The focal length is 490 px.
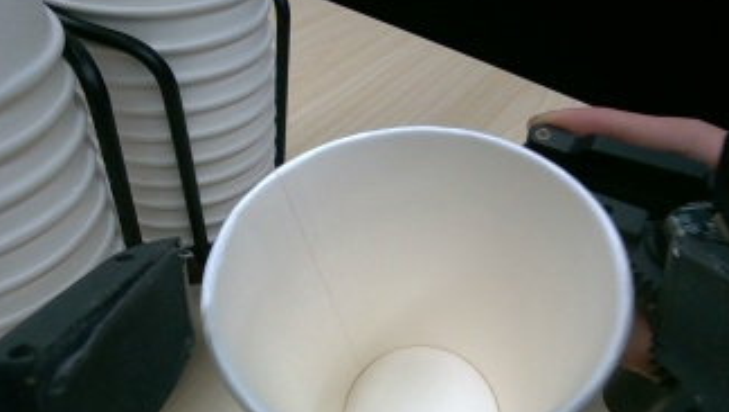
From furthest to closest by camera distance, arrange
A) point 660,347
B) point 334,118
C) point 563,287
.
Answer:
point 334,118 > point 563,287 > point 660,347

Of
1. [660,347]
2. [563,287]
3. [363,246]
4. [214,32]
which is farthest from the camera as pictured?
[214,32]

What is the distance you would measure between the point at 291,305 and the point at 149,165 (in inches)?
4.45

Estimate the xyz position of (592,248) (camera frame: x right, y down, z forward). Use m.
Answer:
(0.050, 0.009, 0.103)

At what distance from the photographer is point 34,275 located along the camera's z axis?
0.485ft

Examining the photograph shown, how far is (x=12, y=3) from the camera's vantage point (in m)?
0.122

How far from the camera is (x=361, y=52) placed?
45.5 centimetres

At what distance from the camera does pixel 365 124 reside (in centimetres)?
37.2

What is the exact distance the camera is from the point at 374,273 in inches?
5.72

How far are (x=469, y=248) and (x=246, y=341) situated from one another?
2.60 inches

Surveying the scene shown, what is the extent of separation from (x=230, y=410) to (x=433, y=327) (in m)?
0.102

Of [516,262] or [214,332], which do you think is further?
[516,262]

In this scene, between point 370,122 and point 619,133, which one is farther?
point 370,122

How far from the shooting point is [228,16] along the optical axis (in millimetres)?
186

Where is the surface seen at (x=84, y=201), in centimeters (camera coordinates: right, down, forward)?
(-9.0, -0.1, 16.0)

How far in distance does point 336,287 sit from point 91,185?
3.56 inches

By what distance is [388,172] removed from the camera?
12.9cm

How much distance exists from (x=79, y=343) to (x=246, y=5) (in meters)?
0.161

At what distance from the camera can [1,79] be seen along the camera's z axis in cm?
12.0

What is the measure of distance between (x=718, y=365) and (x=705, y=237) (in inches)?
2.51

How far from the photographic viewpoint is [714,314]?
2.75 inches

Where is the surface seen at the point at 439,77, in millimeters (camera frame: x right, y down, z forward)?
(69, -116, 443)

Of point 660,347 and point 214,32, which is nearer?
point 660,347
